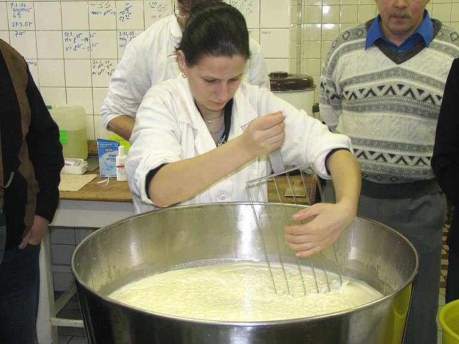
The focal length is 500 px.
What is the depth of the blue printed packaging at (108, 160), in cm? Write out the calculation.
Edges: (107, 139), (108, 177)
Real size ≈ 19.5 cm
Apparent size = √((108 − 107)² + (177 − 139)²) = 38 px
Depth = focal length × real size / apparent size = 500 × 19.5 / 38 = 256.6 cm
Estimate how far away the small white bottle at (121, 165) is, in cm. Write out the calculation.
Edges: (121, 145), (121, 181)
Real size ≈ 18.0 cm
Apparent size = 181 − 145 = 36 px
Depth = focal length × real size / apparent size = 500 × 18.0 / 36 = 250.0 cm
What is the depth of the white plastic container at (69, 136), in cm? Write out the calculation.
Edges: (67, 105), (70, 158)
Real size ≈ 30.1 cm
Apparent size = √((70 − 67)² + (158 − 105)²) = 53 px
Depth = focal length × real size / apparent size = 500 × 30.1 / 53 = 284.0 cm
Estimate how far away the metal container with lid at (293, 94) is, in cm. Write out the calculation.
Edges: (268, 75), (318, 105)
Real size ≈ 28.6 cm
Apparent size = √((318 − 268)² + (105 − 75)²) = 58 px
Depth = focal length × real size / apparent size = 500 × 28.6 / 58 = 246.6 cm
